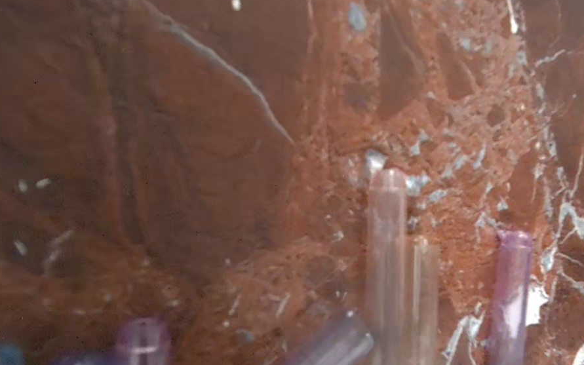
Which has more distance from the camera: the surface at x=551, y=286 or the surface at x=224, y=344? I'd go with the surface at x=551, y=286.
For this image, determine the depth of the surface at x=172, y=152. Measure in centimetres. Close to 8.8 cm.
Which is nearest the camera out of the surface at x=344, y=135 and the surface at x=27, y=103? Closer: the surface at x=27, y=103
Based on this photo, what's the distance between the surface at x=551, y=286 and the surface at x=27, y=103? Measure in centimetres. I'd say 14.4 cm.
